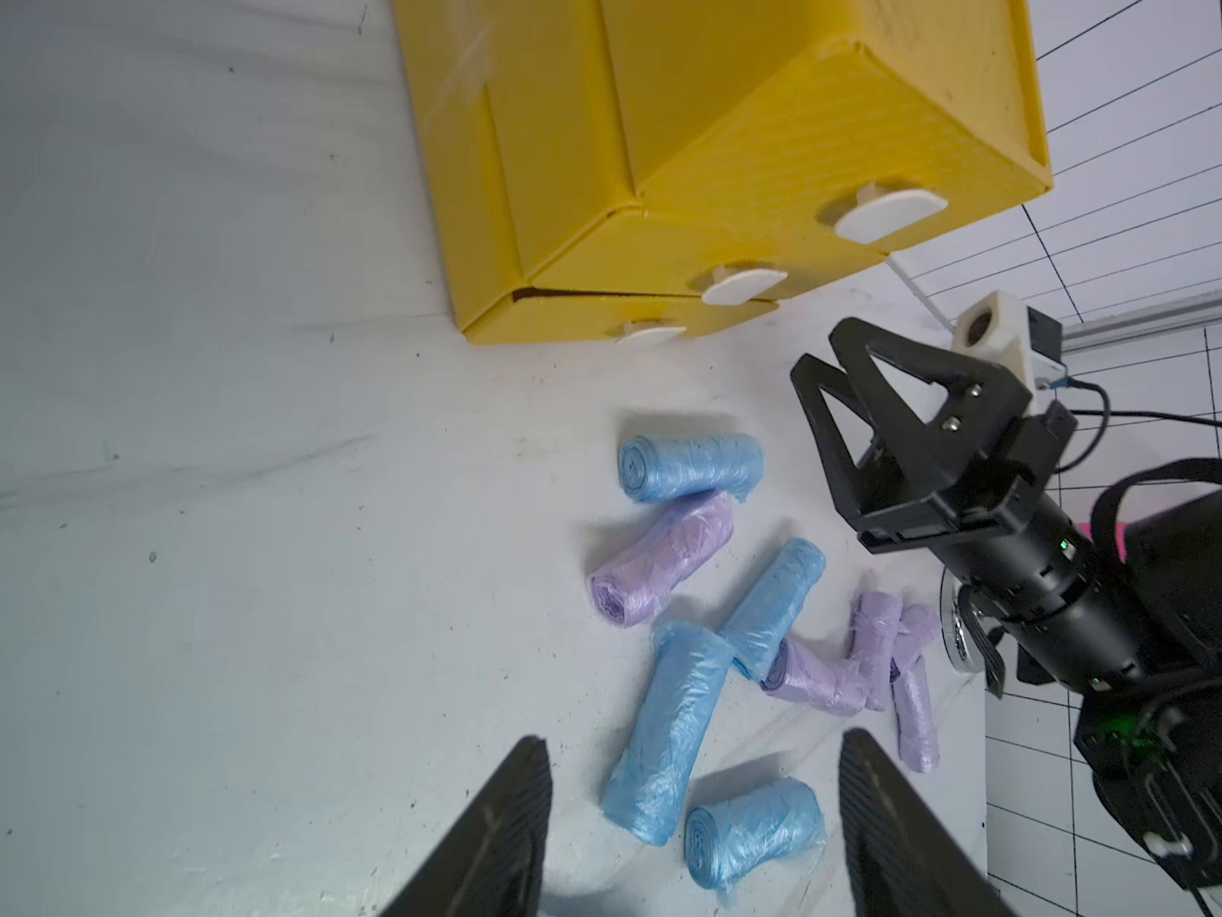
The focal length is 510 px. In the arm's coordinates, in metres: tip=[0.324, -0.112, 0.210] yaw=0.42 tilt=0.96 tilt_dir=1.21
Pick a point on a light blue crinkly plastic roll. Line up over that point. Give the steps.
Light blue crinkly plastic roll: at (645, 791)
Going straight down, the gripper lands at: (377, 632)
Error right in the picture: about 0.130 m
Error up in the picture: about -0.090 m
Picture right, in the arm's axes = (cos(yaw), sin(yaw)) = (cos(0.42), sin(0.42)) = (0.913, 0.408)
Picture up, in the arm's axes = (-sin(yaw), cos(yaw)) = (-0.408, 0.913)
Move = error right * picture right + error up * picture up = 0.130 * (0.913, 0.408) + (-0.090) * (-0.408, 0.913) = (0.155, -0.029) m
Goal = tip + move = (0.324, -0.112) + (0.155, -0.029) = (0.479, -0.141) m
Distance to move = sqrt(0.155^2 + (-0.029)^2) = 0.158 m
Already lined up (within 0.02 m)? 0.158 >= 0.02, so no
